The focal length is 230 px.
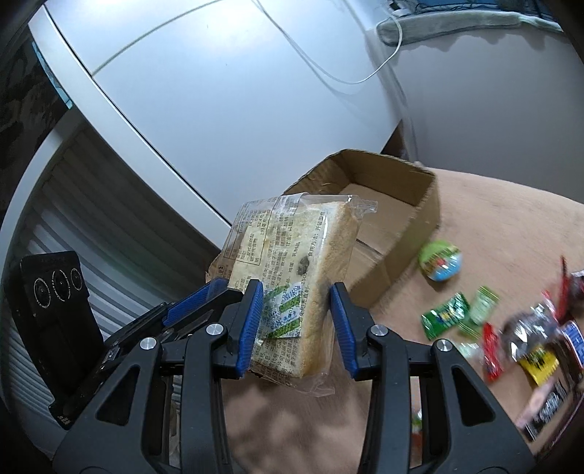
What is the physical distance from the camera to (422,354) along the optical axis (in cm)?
6.2

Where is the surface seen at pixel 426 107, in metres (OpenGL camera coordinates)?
(0.404, 0.375, -0.522)

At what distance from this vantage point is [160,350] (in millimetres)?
62

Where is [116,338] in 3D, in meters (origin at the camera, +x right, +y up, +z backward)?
(-0.141, -0.085, -0.122)

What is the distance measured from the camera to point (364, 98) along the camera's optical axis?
0.480 m

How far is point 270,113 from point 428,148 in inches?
23.39

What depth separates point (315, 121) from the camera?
0.405 meters

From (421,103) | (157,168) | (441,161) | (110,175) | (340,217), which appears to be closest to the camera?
(340,217)

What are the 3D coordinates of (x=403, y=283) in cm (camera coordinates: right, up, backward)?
(10.9, -5.2, -20.0)

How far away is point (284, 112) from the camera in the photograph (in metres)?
0.358

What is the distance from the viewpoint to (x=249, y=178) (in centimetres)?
34.9

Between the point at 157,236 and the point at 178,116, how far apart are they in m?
0.240

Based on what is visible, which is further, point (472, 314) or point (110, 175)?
point (110, 175)

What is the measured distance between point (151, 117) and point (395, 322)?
373 millimetres

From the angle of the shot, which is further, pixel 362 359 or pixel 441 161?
pixel 441 161

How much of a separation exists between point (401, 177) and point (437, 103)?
499mm

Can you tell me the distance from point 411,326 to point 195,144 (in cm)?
34.1

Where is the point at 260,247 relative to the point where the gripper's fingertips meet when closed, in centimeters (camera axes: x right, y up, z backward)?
(-2.1, 2.7, -0.7)

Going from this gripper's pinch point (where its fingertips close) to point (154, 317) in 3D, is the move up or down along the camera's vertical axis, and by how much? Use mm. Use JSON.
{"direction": "down", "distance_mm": 30}

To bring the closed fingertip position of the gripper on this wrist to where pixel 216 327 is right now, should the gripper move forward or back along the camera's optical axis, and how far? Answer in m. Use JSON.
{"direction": "back", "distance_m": 0.052}

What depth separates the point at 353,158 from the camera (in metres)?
0.288

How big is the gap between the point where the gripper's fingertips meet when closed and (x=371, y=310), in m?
0.113

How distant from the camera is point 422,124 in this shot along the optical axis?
0.584 m

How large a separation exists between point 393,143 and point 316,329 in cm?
76.7

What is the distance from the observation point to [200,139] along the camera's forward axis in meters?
0.285

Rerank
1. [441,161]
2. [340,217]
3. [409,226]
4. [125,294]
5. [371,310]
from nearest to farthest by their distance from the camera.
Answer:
[340,217] < [409,226] < [371,310] < [125,294] < [441,161]

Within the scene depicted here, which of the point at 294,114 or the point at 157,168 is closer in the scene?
the point at 157,168
